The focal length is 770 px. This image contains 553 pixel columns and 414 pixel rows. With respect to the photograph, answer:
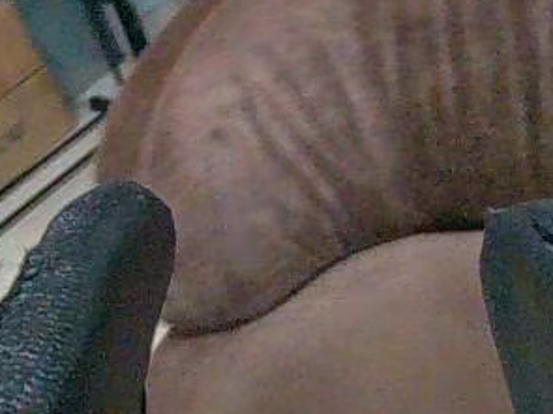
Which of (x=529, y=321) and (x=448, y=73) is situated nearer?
(x=529, y=321)

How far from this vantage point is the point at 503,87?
30.00 inches

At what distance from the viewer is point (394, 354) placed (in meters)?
0.72

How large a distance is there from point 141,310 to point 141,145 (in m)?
0.70

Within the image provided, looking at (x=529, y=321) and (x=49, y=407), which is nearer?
(x=49, y=407)

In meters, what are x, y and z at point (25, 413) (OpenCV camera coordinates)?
(-0.020, 0.016, 0.061)

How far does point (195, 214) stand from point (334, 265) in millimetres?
192

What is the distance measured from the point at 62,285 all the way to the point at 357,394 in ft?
2.11

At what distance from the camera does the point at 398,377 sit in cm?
69.3

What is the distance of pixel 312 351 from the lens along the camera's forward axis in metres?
0.76

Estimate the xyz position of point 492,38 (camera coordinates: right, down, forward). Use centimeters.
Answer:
(21.4, -16.7, 75.3)

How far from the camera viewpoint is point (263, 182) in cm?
80.5

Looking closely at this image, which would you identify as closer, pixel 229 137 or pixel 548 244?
pixel 548 244

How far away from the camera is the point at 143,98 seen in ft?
2.58

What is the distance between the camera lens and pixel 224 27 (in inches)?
31.34

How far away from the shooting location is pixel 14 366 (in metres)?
0.06

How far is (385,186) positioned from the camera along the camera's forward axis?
0.85 m

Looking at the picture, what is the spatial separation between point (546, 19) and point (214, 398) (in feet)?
1.59

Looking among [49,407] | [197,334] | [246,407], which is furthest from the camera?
[197,334]

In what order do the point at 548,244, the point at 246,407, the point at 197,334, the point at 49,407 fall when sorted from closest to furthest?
the point at 49,407
the point at 548,244
the point at 246,407
the point at 197,334

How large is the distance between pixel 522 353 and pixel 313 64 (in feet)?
2.40

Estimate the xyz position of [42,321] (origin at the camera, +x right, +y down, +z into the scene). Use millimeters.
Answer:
(-21, 10, 68)

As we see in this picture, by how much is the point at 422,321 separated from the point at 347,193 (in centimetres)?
17.2
